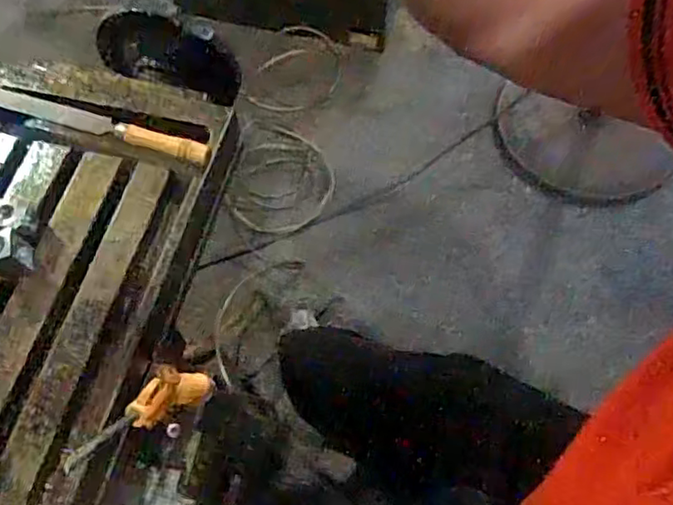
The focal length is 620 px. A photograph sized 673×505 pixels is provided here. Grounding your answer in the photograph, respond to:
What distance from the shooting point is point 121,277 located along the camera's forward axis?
481mm

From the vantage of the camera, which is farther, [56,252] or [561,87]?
[56,252]

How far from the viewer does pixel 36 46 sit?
2.000m

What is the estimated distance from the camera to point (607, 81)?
312 millimetres

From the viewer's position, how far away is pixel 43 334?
1.502 ft

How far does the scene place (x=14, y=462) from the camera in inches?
16.30

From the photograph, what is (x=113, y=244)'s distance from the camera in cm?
48.2

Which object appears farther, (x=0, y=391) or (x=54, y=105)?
(x=54, y=105)

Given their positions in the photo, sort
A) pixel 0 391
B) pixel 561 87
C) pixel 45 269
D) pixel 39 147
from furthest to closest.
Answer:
1. pixel 39 147
2. pixel 45 269
3. pixel 0 391
4. pixel 561 87

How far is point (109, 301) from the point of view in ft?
1.549

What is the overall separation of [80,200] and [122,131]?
70mm

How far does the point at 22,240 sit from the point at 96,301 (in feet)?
0.249

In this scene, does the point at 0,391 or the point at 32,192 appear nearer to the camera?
the point at 0,391

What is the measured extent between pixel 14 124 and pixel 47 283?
18.1 cm

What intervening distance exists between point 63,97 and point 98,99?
0.108ft

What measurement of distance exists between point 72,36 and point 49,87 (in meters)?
1.728

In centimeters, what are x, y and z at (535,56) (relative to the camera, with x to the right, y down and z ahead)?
(9.6, -9.5, 30.8)

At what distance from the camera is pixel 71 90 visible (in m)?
0.558

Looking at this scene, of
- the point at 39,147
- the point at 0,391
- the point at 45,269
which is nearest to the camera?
the point at 0,391

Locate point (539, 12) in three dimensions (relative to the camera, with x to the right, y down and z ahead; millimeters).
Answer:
(93, -110, 291)

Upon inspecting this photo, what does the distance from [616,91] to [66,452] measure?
0.418 m

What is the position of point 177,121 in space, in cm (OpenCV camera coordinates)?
(-14.3, -11.7, 55.2)

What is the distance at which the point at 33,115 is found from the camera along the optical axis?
0.547 m
